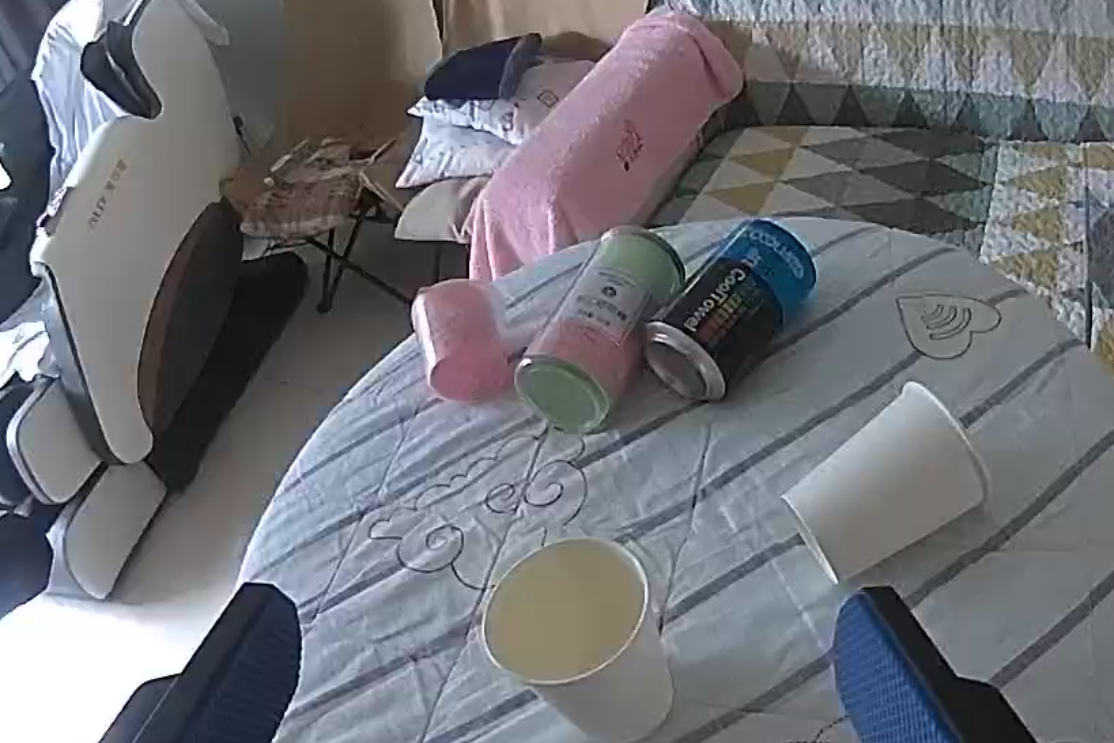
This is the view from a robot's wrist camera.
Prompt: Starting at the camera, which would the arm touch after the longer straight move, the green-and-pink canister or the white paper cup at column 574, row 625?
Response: The green-and-pink canister

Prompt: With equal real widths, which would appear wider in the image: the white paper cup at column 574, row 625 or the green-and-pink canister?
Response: The white paper cup

